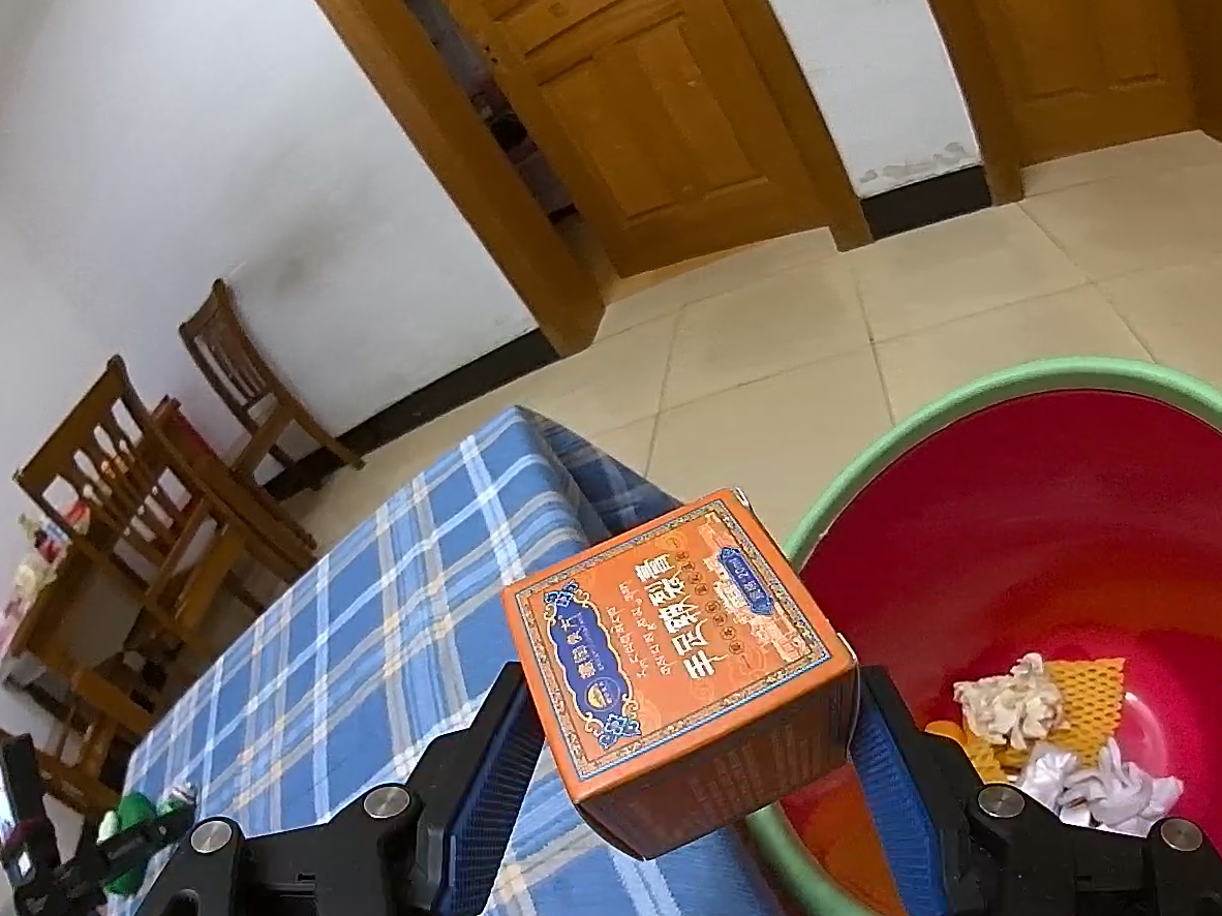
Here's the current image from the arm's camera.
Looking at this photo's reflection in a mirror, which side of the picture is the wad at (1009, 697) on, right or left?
left
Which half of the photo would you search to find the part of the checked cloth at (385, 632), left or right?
left
